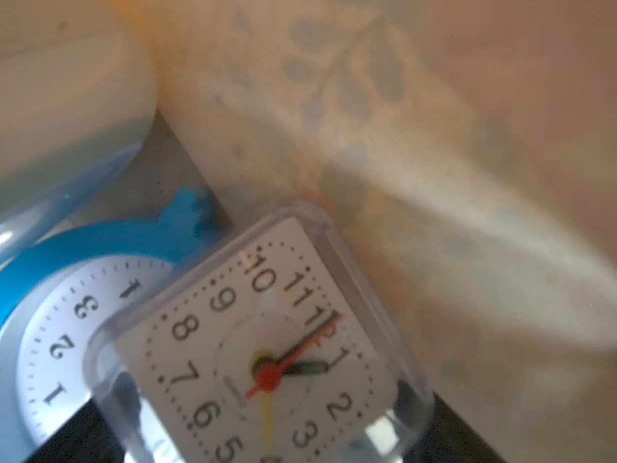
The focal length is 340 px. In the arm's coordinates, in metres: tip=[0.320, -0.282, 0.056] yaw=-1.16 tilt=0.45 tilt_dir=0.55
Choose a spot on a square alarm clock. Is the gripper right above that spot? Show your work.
Square alarm clock: pixel (263, 356)
Spot straight below the gripper: (261, 396)
Error right in the picture ≈ 0.002 m
Error up in the picture ≈ 0.019 m
Picture right, in the arm's axes = (cos(yaw), sin(yaw)) = (cos(-1.16), sin(-1.16)) = (0.399, -0.917)
Picture up, in the arm's axes = (-sin(yaw), cos(yaw)) = (0.917, 0.399)
Move = error right * picture right + error up * picture up = 0.002 * (0.399, -0.917) + 0.019 * (0.917, 0.399) = (0.018, 0.006) m
Target = tip + move = (0.320, -0.282) + (0.018, 0.006) = (0.338, -0.276) m
Distance to move = sqrt(0.018^2 + 0.006^2) = 0.019 m
Lined up (within 0.02 m)? 0.019 < 0.02, so yes
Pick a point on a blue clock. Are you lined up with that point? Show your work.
Blue clock: pixel (13, 388)
Spot straight below the gripper: (261, 396)
Error right in the picture ≈ -0.084 m
Error up in the picture ≈ -0.007 m (as if seen from straight overhead; perspective puts the point's pixel above the landing spot)
Picture right, in the arm's axes = (cos(yaw), sin(yaw)) = (cos(-1.16), sin(-1.16)) = (0.399, -0.917)
Picture up, in the arm's axes = (-sin(yaw), cos(yaw)) = (0.917, 0.399)
Move = error right * picture right + error up * picture up = -0.084 * (0.399, -0.917) + (-0.007) * (0.917, 0.399) = (-0.040, 0.074) m
Target = tip + move = (0.320, -0.282) + (-0.040, 0.074) = (0.280, -0.208) m
Distance to move = sqrt((-0.040)^2 + 0.074^2) = 0.084 m
Lined up (within 0.02 m)? 0.084 >= 0.02, so no
